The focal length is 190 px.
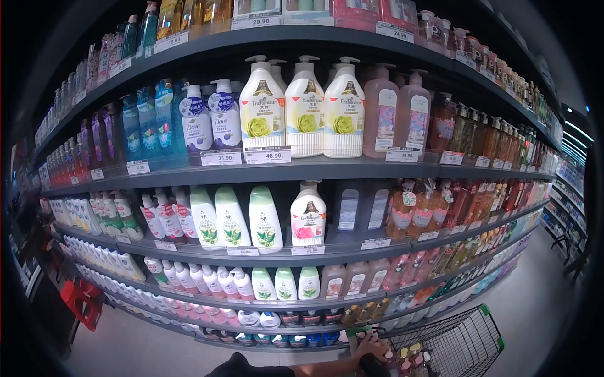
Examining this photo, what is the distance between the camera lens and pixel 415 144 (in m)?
0.431

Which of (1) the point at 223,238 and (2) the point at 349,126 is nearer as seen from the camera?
(2) the point at 349,126

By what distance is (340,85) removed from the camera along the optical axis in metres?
0.377

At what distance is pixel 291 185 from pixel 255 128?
0.184 meters

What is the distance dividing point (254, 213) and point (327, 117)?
0.308 metres

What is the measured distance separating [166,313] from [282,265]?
3.245 ft

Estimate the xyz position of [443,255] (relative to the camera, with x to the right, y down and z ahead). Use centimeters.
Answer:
(70.1, 32.4, 73.8)

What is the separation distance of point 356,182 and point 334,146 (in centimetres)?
18.4

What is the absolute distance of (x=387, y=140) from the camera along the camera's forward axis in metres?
0.445

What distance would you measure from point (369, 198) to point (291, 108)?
370 millimetres

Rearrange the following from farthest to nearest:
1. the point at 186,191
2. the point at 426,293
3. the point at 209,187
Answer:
the point at 426,293
the point at 186,191
the point at 209,187

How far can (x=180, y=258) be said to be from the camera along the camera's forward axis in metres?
0.641

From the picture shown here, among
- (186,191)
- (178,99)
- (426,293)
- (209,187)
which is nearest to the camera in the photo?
(178,99)

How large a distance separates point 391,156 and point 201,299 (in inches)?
38.16

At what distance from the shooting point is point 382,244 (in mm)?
576

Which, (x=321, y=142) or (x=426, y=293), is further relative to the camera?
(x=426, y=293)

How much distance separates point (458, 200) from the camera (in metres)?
0.590

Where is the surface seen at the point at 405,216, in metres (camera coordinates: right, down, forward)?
(0.324, 0.081, 0.543)

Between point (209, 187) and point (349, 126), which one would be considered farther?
point (209, 187)

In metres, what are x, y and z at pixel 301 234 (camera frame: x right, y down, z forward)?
(-0.004, 0.124, 0.542)

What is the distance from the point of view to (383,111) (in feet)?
1.336

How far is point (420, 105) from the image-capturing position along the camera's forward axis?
0.378 m

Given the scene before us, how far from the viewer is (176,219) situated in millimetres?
532
